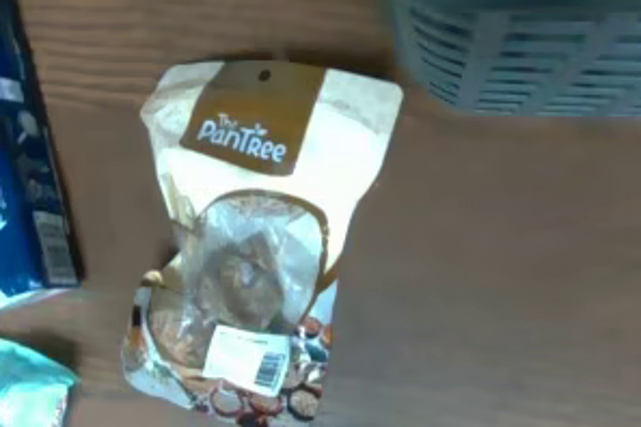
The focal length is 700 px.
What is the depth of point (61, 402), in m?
0.44
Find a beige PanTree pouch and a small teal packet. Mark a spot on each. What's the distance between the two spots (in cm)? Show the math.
Beige PanTree pouch: pixel (270, 128), depth: about 39.0 cm
Small teal packet: pixel (26, 382), depth: about 42.4 cm
Difference across the image: about 20.7 cm
Depth difference = 42.4 - 39.0 = 3.4 cm
Straight-line distance = sqrt(difference across the image^2 + depth difference^2) = sqrt(20.7^2 + 3.4^2) = 21.0 cm
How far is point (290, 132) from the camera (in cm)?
38.7
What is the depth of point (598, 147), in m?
0.41
